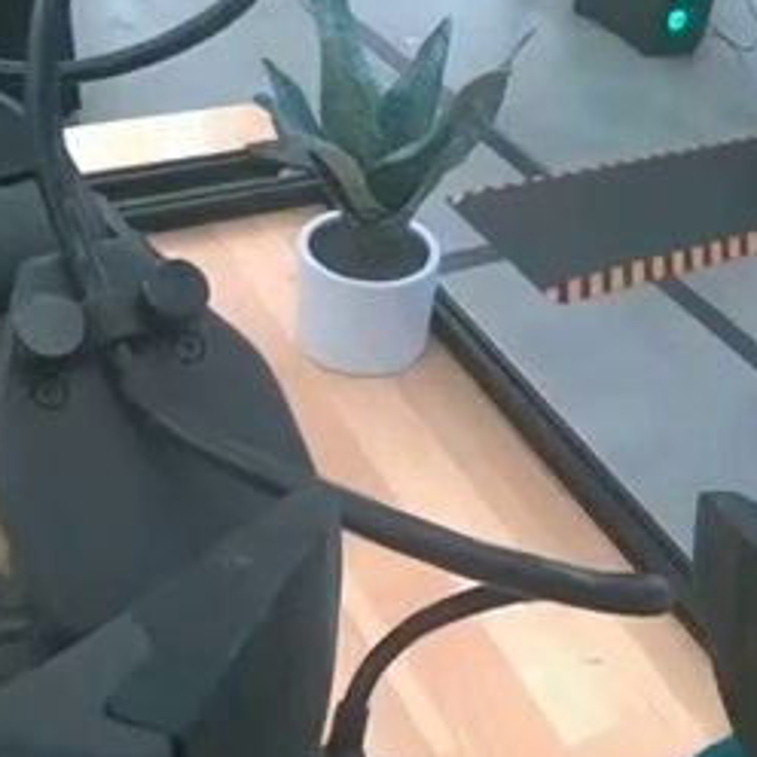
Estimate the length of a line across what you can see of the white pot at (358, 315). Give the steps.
True size ≈ 8.9 cm
Edge pixels: (300, 293), (434, 293)
Size in the image = 434 − 300 = 134 px
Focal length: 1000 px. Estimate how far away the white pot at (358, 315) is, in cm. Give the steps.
Distance = focal length × true size / size in the image = 1000 × 8.9 / 134 = 66.4 cm
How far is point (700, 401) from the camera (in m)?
2.112
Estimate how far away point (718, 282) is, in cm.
248.7
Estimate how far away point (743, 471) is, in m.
1.957
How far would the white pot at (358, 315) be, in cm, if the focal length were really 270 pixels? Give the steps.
Distance = focal length × true size / size in the image = 270 × 8.9 / 134 = 17.9 cm
